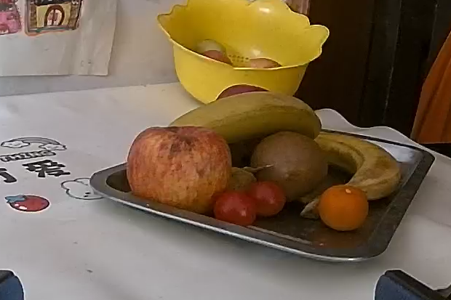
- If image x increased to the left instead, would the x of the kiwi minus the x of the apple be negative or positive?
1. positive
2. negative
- 2.
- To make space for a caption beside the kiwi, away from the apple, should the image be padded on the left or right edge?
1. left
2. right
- 2.
